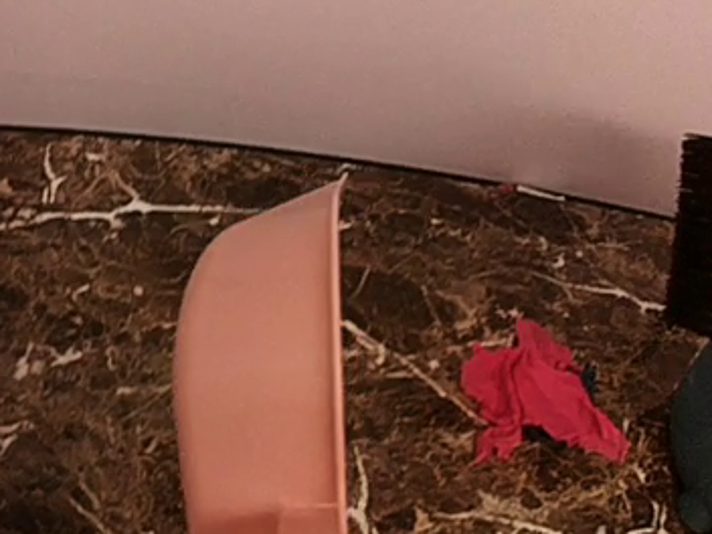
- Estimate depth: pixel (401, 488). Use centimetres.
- Roughly 40.4 cm.
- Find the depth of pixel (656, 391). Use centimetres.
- 55.7 cm from the camera.
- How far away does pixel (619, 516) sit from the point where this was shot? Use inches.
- 17.5 in, roughly.
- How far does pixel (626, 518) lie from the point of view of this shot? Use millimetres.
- Approximately 446 mm.
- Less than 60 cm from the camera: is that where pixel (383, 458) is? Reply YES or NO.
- YES
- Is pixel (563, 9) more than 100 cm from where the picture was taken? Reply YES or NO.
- NO
